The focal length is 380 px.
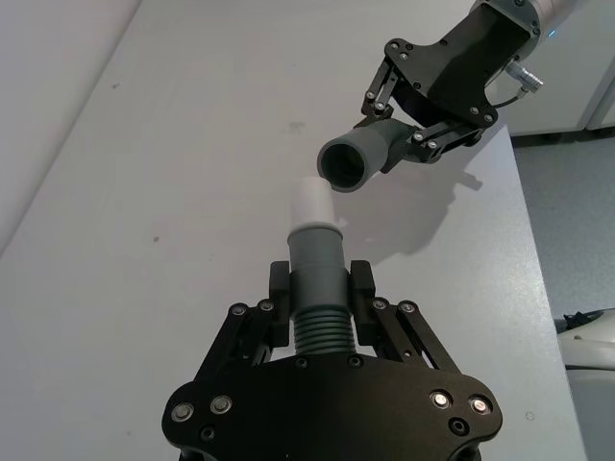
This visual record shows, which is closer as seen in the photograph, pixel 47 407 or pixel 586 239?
pixel 47 407

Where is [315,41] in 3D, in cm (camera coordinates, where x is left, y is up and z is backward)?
(-1.0, 21.8, -43.3)

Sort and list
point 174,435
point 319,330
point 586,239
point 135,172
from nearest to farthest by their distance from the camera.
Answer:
point 174,435 < point 319,330 < point 135,172 < point 586,239

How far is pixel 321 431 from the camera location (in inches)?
3.65

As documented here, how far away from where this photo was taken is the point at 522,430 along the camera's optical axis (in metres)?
0.223

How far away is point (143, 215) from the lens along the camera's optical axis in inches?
13.64

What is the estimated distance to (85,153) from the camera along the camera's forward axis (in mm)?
407

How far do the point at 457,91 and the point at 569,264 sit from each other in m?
0.966

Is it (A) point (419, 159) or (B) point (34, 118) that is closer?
(A) point (419, 159)

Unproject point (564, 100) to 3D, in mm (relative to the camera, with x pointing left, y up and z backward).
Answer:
(-743, 378, -1079)

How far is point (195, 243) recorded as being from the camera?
1.054 feet

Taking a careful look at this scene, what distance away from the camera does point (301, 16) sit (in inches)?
18.26

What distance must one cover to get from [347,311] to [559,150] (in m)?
1.304

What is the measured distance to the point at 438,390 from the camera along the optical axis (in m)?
0.106

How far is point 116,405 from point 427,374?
0.241m

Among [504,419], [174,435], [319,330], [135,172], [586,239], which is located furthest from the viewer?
[586,239]

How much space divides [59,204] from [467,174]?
1.287 feet

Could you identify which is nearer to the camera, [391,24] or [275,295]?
[275,295]

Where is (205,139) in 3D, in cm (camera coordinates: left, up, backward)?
(10.2, 9.2, -37.9)

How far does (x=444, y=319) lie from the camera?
0.263 metres

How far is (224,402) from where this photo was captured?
0.334ft

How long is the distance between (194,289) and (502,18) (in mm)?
294

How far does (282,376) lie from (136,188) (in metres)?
0.311
